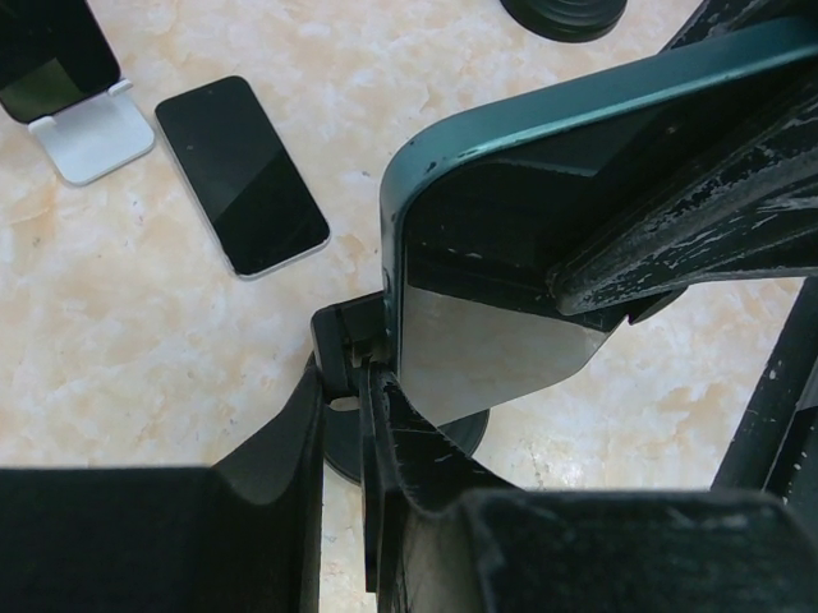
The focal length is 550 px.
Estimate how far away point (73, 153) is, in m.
0.368
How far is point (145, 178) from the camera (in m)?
0.376
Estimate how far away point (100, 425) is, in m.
0.322
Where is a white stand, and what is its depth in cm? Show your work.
Position in the image: (96, 134)
Edges: (50, 157), (141, 114)
Size in the image = √((141 - 50)² + (157 - 114)²) = 101 px
Real size ≈ 6.7 cm
Depth = focal length × real size / size in the image = 550 × 6.7 / 101 = 36.5 cm
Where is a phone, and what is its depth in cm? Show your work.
Position in the image: (242, 175)
Edges: (197, 197), (286, 151)
Size in the image = √((286 - 197)² + (197 - 151)²) = 100 px
Real size ≈ 6.9 cm
Depth = focal length × real size / size in the image = 550 × 6.9 / 100 = 38.0 cm
